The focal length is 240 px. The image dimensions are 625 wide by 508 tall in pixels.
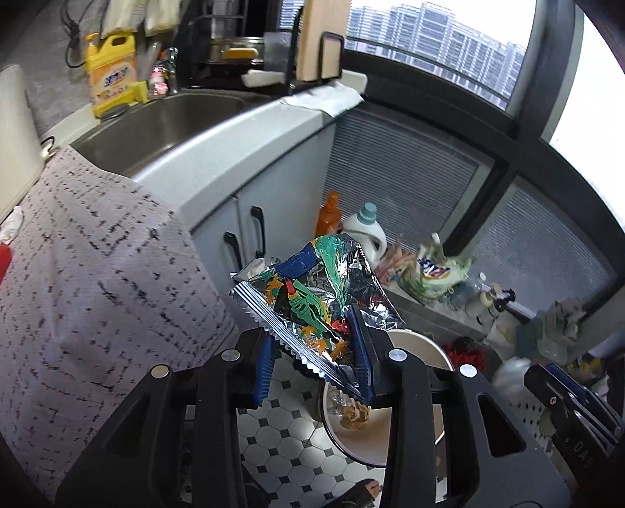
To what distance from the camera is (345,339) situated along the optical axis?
0.326 ft

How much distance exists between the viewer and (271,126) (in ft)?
1.01

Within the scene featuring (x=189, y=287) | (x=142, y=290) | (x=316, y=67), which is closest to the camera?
(x=142, y=290)

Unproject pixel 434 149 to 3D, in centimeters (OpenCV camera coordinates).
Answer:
(33.4, -27.5, 55.5)

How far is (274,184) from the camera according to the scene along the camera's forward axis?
370mm

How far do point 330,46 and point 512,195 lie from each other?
24.04 inches

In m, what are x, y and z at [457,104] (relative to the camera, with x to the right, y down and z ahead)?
(0.360, -0.361, 0.436)

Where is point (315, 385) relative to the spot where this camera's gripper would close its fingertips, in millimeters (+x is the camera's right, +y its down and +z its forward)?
(11, 546, 787)

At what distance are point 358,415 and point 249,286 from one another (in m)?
0.52

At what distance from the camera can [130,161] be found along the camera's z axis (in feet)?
1.39

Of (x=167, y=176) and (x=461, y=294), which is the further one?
(x=461, y=294)

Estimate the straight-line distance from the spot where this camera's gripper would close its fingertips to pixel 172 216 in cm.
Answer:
14.6

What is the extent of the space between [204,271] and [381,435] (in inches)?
19.79

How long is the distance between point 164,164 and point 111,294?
158 mm

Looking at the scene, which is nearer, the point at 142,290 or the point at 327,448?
the point at 142,290

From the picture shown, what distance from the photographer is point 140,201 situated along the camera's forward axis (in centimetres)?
18.0

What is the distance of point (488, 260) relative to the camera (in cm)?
68.5

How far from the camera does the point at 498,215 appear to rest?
56.6cm

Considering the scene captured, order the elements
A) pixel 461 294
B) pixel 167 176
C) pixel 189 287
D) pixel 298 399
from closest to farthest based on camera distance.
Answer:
pixel 167 176 < pixel 189 287 < pixel 461 294 < pixel 298 399

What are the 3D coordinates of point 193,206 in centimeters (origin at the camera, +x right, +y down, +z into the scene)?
(-11.3, -4.1, 20.5)

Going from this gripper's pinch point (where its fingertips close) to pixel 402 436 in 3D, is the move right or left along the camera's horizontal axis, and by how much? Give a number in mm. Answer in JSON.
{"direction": "right", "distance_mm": 22}

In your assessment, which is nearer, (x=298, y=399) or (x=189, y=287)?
(x=189, y=287)

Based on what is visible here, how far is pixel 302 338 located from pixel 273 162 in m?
0.29

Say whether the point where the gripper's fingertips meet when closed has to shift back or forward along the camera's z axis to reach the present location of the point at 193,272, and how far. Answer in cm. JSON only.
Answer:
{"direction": "forward", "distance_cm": 10.8}

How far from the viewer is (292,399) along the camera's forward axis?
865 millimetres

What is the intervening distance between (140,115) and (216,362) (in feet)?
2.01

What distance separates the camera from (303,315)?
0.342 feet
